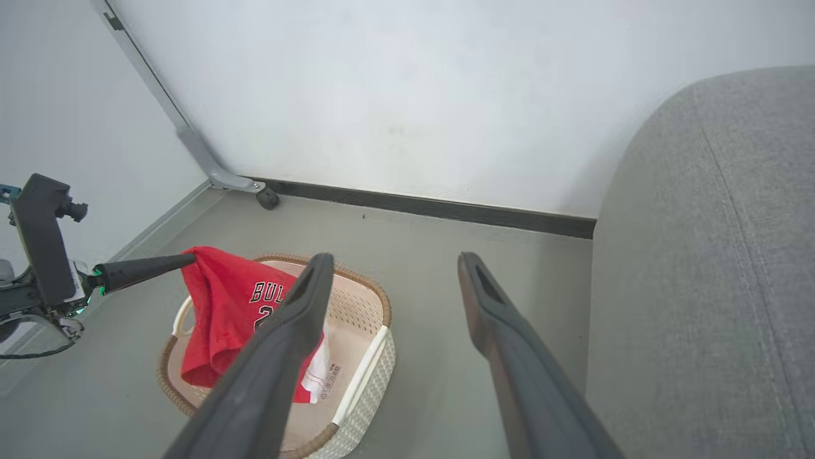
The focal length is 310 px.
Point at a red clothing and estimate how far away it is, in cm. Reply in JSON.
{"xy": [239, 287], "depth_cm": 34.7}
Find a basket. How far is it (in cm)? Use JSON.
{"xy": [372, 357], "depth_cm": 34.9}
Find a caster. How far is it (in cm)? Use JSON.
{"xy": [267, 198], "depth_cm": 83.9}
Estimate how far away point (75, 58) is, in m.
0.607
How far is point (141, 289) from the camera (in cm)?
75.6
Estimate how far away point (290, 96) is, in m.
0.639
